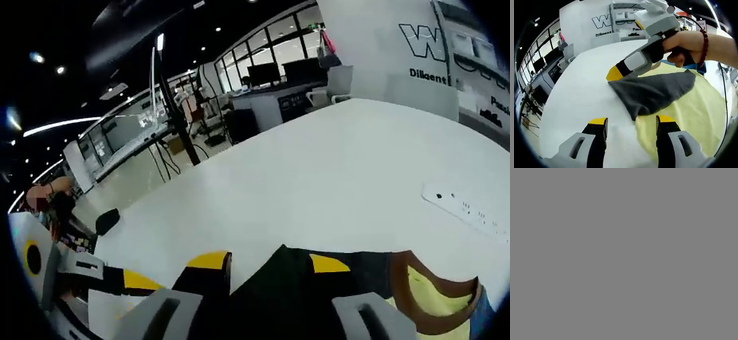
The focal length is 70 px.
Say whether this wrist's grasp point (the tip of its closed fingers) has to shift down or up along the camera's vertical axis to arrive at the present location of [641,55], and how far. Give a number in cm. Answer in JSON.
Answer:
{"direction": "up", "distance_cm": 9.3}

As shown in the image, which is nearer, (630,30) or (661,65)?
(661,65)

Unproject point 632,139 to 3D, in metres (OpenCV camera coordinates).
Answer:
(0.010, 0.103, 0.109)

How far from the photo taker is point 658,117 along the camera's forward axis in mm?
91

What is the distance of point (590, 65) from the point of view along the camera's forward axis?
37.8 cm

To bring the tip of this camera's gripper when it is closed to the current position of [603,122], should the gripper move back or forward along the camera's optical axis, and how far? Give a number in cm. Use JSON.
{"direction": "back", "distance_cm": 4.1}

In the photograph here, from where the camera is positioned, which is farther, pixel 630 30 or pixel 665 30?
pixel 630 30

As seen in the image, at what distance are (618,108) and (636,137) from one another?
78 mm

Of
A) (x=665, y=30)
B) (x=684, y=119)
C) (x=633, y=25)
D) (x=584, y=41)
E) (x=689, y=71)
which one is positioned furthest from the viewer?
(x=633, y=25)

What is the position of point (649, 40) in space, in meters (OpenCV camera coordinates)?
(0.033, -0.065, 0.093)

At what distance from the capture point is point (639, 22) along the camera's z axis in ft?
0.305

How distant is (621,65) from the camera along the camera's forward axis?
134 mm

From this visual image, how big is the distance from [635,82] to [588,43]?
100.38 inches

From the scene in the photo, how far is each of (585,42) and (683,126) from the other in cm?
273.9

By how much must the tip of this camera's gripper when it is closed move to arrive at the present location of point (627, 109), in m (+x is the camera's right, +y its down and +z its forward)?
(0.002, 0.006, 0.034)

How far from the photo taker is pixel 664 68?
0.270 metres

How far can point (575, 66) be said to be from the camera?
1.337 feet

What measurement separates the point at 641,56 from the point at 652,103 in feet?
0.350

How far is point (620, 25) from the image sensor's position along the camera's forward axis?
1.936 meters

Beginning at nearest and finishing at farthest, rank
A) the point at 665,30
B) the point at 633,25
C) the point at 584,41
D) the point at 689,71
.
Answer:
the point at 665,30 < the point at 689,71 < the point at 584,41 < the point at 633,25

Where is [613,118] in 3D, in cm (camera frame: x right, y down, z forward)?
(-3.1, 7.4, 14.7)

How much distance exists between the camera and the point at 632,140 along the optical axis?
0.108m

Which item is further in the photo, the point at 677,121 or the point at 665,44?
the point at 677,121

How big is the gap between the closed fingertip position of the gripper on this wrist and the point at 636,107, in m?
0.033

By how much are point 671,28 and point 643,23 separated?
0.046 meters

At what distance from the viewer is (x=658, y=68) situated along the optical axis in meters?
0.273

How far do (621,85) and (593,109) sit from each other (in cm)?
10.2
